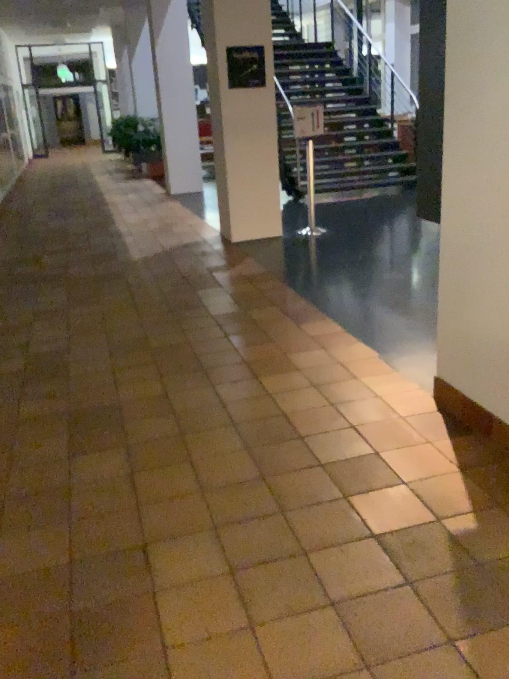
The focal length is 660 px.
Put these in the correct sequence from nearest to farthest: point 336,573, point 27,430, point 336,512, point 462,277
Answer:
point 336,573 < point 336,512 < point 462,277 < point 27,430

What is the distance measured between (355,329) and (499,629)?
8.38 ft

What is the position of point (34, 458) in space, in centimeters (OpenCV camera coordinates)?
(-98, 53, 296)

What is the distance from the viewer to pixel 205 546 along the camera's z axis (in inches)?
90.0

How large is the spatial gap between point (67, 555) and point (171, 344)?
202 cm

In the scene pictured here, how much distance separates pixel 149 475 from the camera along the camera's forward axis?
8.98 feet

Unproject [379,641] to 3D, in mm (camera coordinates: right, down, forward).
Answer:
(345, 831, 1841)

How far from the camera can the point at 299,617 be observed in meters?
1.95

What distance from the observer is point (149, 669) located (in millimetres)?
1814

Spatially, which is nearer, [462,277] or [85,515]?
[85,515]

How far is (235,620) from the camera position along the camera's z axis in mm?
1960

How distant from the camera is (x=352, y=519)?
2364 millimetres

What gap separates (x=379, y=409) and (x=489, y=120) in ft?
4.56

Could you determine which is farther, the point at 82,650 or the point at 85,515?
the point at 85,515

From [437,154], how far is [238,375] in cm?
157

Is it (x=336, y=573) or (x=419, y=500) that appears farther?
(x=419, y=500)

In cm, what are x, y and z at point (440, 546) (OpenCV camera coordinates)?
(61, 68, 218)

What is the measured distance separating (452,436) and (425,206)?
1069mm

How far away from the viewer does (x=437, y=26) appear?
2748 mm

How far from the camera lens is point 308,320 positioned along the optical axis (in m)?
4.48

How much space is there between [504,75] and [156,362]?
243 cm

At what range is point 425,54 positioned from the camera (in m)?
2.85

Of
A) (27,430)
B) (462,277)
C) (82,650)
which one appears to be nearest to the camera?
(82,650)
